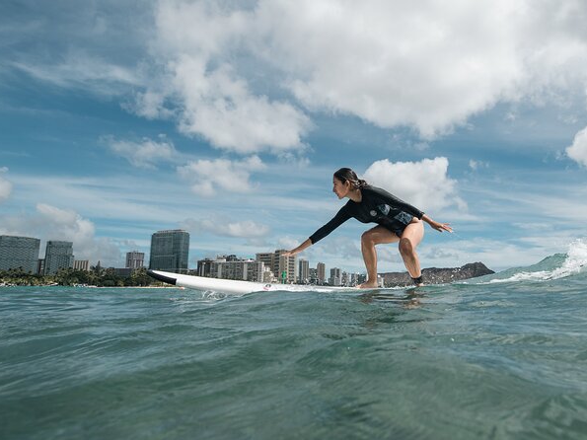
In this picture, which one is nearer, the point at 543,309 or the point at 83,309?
the point at 543,309

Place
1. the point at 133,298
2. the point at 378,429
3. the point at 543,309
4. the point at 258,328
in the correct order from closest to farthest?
the point at 378,429
the point at 258,328
the point at 543,309
the point at 133,298

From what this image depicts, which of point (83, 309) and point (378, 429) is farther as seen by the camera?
point (83, 309)

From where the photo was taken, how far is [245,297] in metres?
8.48

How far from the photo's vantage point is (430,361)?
2.85 metres

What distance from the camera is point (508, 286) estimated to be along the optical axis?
9.31m

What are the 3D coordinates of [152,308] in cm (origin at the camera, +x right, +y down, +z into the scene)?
(-286, 179, 792)

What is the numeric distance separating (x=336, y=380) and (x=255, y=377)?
0.60 metres

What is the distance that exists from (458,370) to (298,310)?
339 cm

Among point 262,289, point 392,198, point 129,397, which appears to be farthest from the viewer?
point 262,289

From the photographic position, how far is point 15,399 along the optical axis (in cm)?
263

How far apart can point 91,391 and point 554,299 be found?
699cm

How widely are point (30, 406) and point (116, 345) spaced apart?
1.58 m

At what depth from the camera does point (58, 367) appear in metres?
3.37

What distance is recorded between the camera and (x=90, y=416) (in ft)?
7.43

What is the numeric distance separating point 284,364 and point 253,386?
476mm

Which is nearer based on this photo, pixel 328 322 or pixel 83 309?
pixel 328 322

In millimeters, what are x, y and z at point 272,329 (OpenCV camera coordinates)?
(-231, 1222, 4377)

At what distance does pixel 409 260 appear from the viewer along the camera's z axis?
28.4ft

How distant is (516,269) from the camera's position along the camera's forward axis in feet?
82.8

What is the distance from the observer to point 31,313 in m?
7.75

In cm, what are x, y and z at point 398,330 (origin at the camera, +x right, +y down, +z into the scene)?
(105, 112, 395)

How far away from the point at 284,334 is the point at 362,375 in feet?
4.69
